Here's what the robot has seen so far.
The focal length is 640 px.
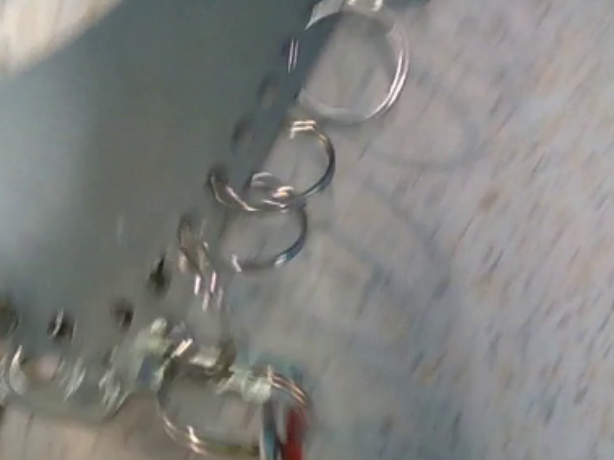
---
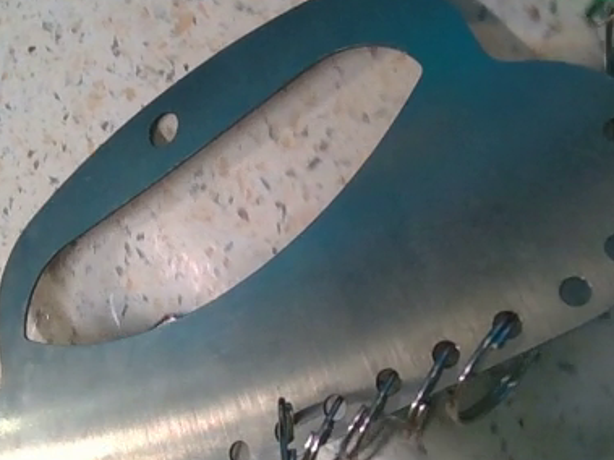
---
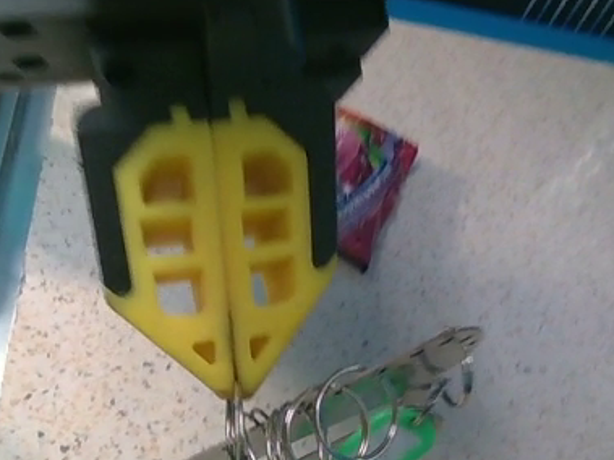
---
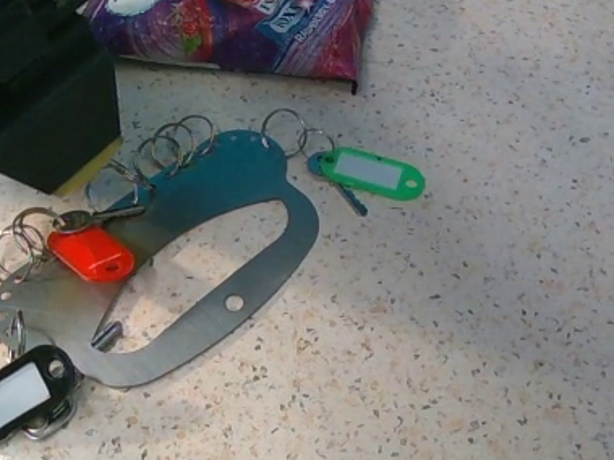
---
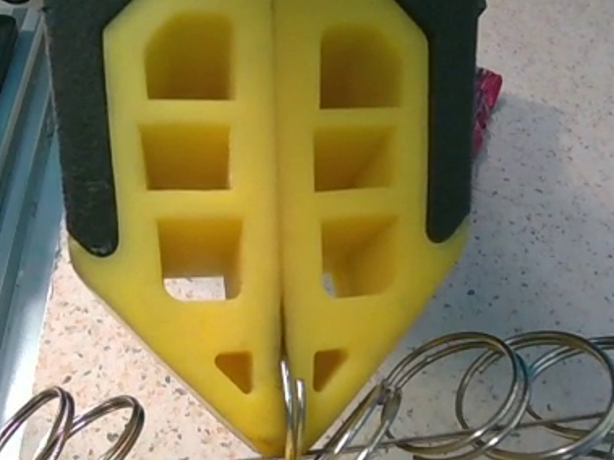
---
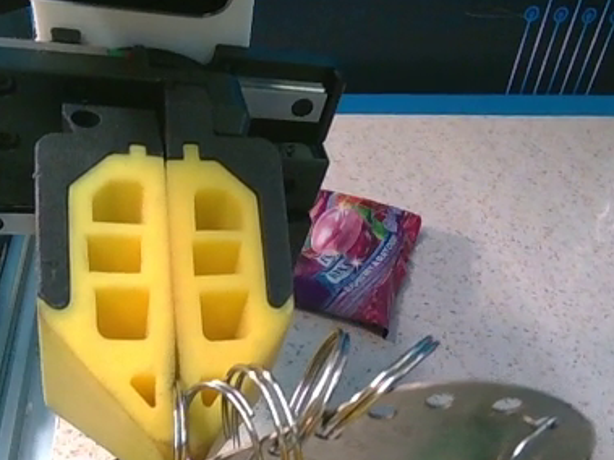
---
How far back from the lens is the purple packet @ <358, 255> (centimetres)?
43.9 cm
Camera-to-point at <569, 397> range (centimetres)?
38.7 cm
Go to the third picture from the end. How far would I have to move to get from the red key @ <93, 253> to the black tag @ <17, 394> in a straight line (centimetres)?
6.1 cm
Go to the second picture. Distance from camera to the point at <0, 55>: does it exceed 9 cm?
yes
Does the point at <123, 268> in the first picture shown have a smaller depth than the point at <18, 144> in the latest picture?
yes
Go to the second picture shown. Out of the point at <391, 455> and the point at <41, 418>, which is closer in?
the point at <391, 455>
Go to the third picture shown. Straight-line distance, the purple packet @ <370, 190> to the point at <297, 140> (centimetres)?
29.0 cm
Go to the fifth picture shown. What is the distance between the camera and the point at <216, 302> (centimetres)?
8.0 cm
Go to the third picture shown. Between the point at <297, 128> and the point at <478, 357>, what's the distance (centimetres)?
29.0 cm
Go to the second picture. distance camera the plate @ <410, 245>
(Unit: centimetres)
11.5 cm
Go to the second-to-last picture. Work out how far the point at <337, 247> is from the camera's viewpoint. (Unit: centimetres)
9.2 cm
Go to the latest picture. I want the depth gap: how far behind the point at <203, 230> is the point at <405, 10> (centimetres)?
57.1 cm
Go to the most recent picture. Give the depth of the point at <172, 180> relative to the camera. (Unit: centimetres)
13.4 cm
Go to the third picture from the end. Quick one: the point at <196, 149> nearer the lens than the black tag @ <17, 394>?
no
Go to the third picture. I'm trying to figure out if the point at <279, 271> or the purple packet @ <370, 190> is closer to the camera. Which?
the point at <279, 271>
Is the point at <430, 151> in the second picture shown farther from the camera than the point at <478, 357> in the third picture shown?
no
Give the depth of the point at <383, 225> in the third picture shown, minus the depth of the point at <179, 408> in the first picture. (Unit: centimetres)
32.7 cm
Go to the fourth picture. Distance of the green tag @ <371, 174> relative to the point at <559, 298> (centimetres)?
9.9 cm
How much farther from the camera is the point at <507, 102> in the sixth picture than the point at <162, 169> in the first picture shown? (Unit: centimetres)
67.2 cm
